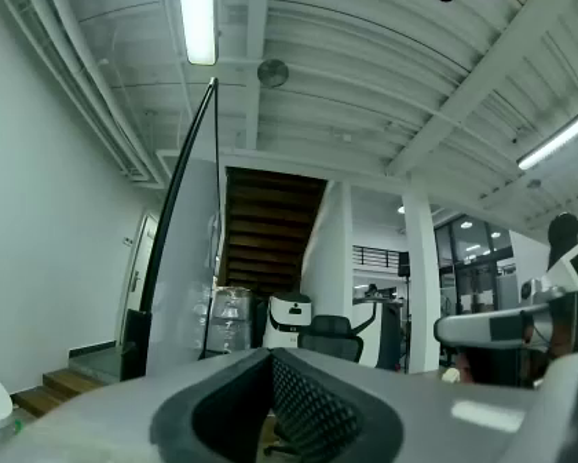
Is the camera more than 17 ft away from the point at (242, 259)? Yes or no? No
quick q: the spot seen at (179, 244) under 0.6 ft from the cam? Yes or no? No
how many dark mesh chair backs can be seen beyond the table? one
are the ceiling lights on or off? they're on
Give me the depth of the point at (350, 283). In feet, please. 7.1 ft
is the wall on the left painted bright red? no, it's a pale colour
